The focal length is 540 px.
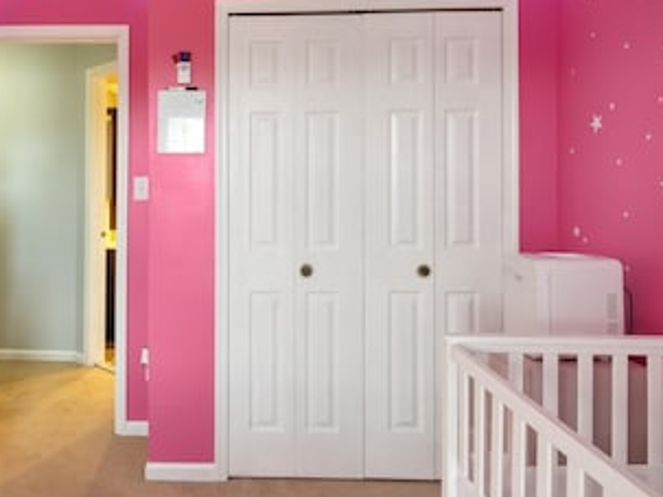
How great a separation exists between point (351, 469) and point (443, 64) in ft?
5.81

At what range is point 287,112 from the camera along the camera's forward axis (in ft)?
7.55

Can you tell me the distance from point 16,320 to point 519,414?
3.47 m

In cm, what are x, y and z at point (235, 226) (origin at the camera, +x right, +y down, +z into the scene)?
(-44, -10, 234)

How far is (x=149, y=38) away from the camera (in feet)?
7.03

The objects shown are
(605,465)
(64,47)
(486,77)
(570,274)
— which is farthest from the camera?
(64,47)

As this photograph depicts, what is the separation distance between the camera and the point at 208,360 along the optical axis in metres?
2.40

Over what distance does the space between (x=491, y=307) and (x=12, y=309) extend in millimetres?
3052

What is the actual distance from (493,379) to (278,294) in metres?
1.22

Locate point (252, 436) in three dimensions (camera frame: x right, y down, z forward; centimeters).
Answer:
(-37, 79, 248)

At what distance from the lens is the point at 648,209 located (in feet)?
6.60

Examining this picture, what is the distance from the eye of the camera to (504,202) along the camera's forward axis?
250 centimetres

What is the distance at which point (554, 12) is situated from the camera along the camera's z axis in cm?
242

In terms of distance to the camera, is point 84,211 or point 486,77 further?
point 84,211

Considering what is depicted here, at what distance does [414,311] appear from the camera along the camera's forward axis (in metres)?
2.51

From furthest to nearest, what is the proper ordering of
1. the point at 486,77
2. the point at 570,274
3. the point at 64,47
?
the point at 64,47 → the point at 486,77 → the point at 570,274

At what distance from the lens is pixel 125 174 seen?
2575 mm

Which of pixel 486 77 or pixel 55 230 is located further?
pixel 55 230

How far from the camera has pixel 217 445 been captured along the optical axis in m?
2.42

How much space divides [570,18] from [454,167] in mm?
747

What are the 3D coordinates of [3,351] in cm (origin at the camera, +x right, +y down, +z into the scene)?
(-231, 72, 356)

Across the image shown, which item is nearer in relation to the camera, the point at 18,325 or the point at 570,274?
the point at 570,274

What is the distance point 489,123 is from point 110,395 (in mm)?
2528
